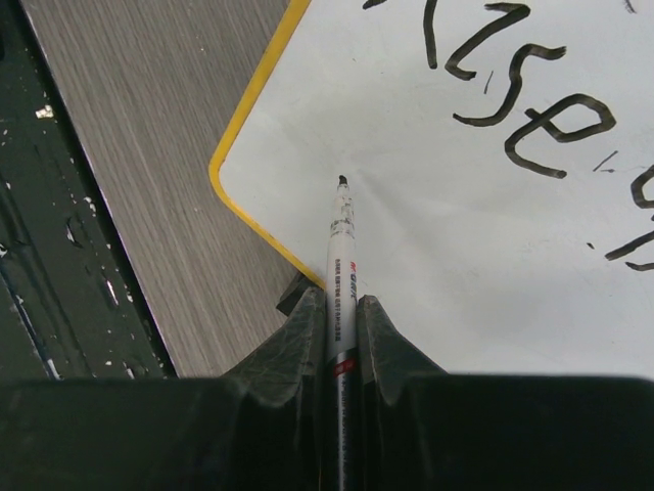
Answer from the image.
<question>Depth ordering question: the point at (302, 105) in front of the point at (72, 310) relative to the camera?</question>
<answer>Yes</answer>
<question>Compute the depth of the white marker at (341, 256) in camera coordinates. Give it in inches. Roughly is fine. Spell it out.</question>
<answer>Six inches</answer>
<question>what depth is the point at (150, 234) at
Give it in inches. Roughly is fine. Spell it out.</question>
<answer>Eleven inches</answer>
<question>Quick one: depth of the point at (239, 324) in inches? Roughly is fine. Spell it out.</question>
<answer>Eleven inches</answer>
<question>How far apart are the point at (302, 105) and the white marker at (341, 256) in real space, point to point in inches? Roughly is fine. Spell it out.</question>
<answer>Three inches</answer>
